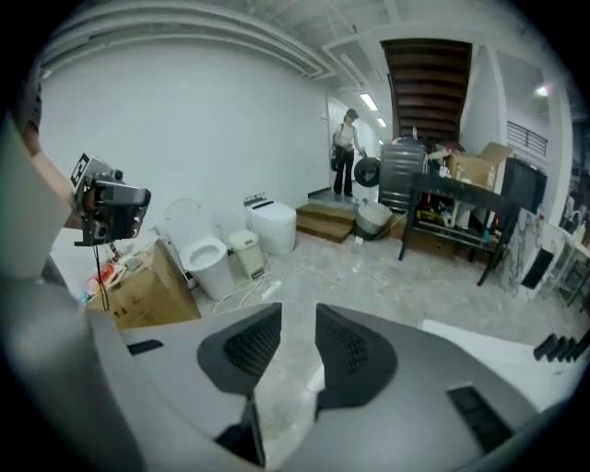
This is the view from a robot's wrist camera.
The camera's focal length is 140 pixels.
<question>Note to self: check how much farther the point at (348, 114) is from the camera than the point at (203, 284). [centimetres] No need to be exact.</question>
<answer>Roughly 87cm.</answer>
<question>Note to self: check how much farther the point at (387, 180) is from the camera than the point at (232, 247). [centimetres] No need to be exact.</question>
<answer>Roughly 44cm.</answer>
<question>Note to self: check how much farther the point at (251, 154) is from the camera than the point at (174, 221). [centimetres] No need to be exact.</question>
<answer>Roughly 58cm.</answer>
<question>how far is the point at (232, 247) from the point at (174, 221) in real life
[centimetres] No need to be exact.</question>
<answer>I'd say 53cm.</answer>
<question>Give the depth of the point at (228, 304) relative to the camera. [centimetres] No need to be exact.</question>
<answer>The camera is 99cm from the point at (228, 304).</answer>
<question>In three-dimensional space, how far apart are the point at (251, 154) and the point at (228, 304)? [centimetres] No need to be exact.</question>
<answer>Around 161cm, point to point.</answer>
